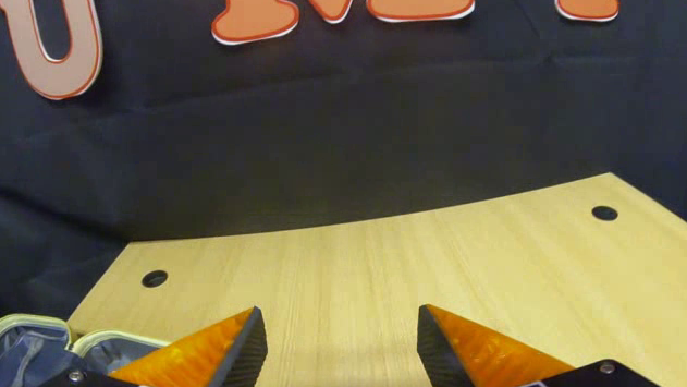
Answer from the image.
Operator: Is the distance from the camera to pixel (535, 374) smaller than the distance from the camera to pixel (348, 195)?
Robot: yes
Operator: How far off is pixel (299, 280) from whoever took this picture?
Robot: 0.499 m.
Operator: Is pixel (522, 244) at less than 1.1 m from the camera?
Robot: yes
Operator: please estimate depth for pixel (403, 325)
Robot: Around 0.400 m.
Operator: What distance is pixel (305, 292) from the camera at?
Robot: The camera is 0.474 m from pixel (305, 292).
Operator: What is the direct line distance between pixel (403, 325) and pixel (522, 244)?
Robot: Around 0.248 m, point to point.
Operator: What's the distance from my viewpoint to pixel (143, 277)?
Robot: About 0.520 m.
